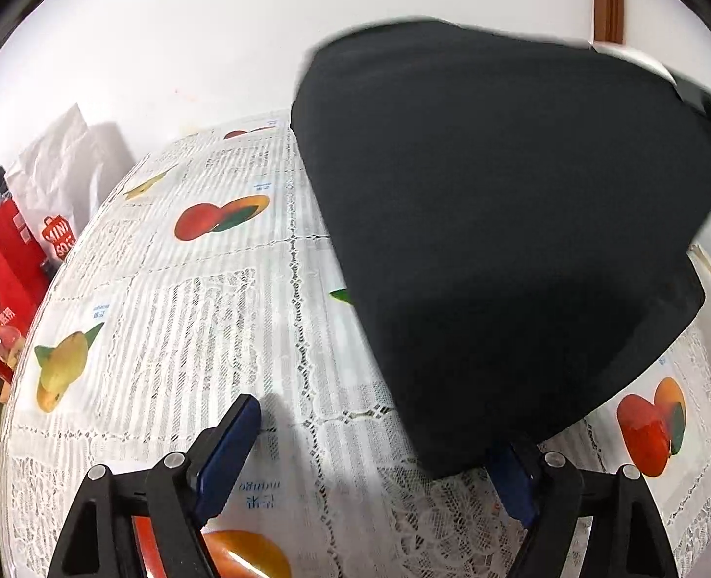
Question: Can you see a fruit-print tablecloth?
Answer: Yep

